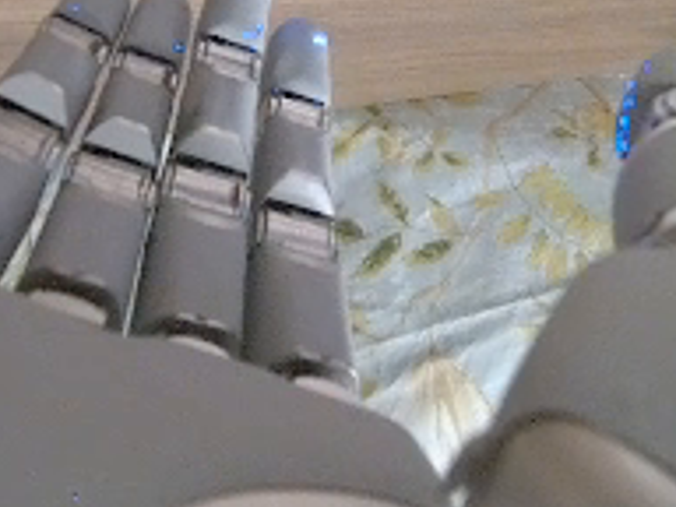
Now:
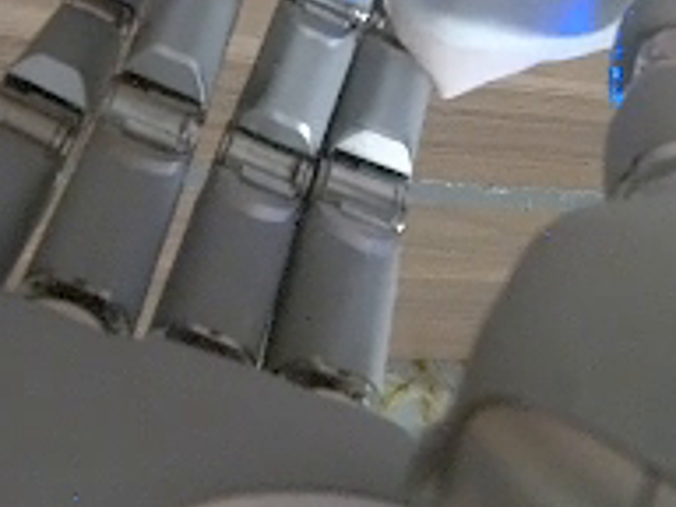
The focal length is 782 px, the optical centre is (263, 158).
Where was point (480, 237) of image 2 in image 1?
out of view
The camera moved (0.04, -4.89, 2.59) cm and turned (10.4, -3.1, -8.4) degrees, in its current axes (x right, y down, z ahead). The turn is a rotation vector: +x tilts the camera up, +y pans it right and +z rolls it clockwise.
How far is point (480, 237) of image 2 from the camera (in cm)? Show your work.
Same point in image 1: out of view, so can't triangulate
Depth ~ 35.8 cm
